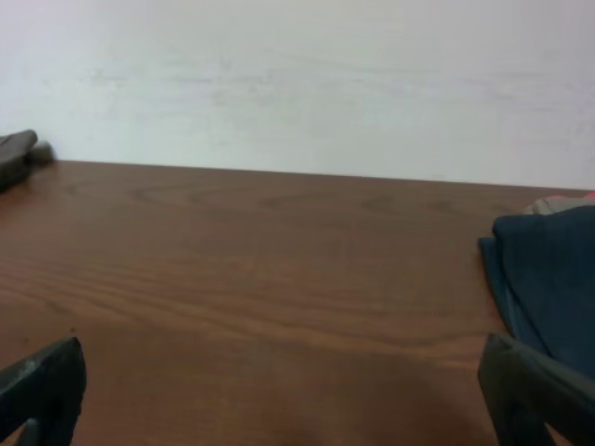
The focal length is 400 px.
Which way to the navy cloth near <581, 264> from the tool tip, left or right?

right

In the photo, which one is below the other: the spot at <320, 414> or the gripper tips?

the spot at <320, 414>

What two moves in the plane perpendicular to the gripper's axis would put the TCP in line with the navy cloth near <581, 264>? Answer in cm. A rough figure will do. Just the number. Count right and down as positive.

(27, 11)

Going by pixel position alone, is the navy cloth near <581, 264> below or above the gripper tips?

above

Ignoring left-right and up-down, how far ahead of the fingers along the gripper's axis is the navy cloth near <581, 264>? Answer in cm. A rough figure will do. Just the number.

24

